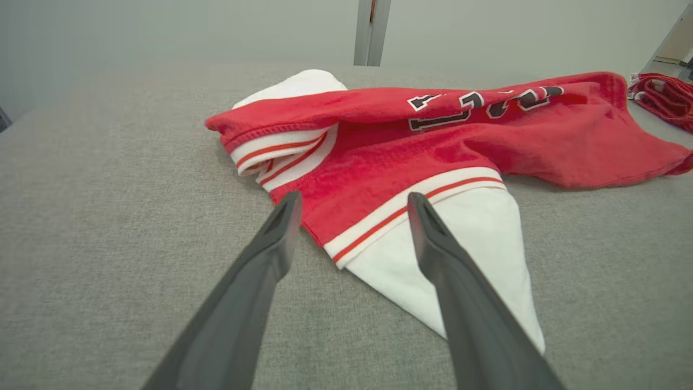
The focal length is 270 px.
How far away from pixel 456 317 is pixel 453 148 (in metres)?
0.160

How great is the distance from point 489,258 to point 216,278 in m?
0.162

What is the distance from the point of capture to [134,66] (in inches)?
14.25

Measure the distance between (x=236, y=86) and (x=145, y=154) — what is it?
143 mm

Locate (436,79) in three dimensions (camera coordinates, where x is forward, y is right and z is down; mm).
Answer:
(392, 133, -161)

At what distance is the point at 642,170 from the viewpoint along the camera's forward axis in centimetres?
24.3

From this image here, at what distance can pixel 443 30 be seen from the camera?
0.696 metres

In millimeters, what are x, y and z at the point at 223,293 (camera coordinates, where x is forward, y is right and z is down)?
(64, -30, 26)

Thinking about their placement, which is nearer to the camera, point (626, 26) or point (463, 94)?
point (463, 94)

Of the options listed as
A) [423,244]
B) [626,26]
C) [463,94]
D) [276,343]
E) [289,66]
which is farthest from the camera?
[626,26]

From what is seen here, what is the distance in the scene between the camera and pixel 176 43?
623 millimetres

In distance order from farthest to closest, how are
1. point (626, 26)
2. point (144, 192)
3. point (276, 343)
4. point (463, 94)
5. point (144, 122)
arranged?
point (626, 26)
point (144, 122)
point (463, 94)
point (144, 192)
point (276, 343)

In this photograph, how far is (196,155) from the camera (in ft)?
0.718

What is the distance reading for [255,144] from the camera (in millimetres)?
175

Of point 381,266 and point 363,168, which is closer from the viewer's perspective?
point 381,266

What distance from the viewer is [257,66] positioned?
0.376 meters

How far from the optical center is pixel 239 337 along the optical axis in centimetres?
5.9

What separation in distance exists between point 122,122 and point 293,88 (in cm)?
16.9

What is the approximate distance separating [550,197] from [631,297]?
0.283 ft

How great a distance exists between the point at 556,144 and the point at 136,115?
0.387 meters

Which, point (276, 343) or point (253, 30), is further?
point (253, 30)

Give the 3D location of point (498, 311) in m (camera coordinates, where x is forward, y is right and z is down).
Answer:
(0.062, 0.036, 0.029)

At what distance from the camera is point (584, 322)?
0.161 meters
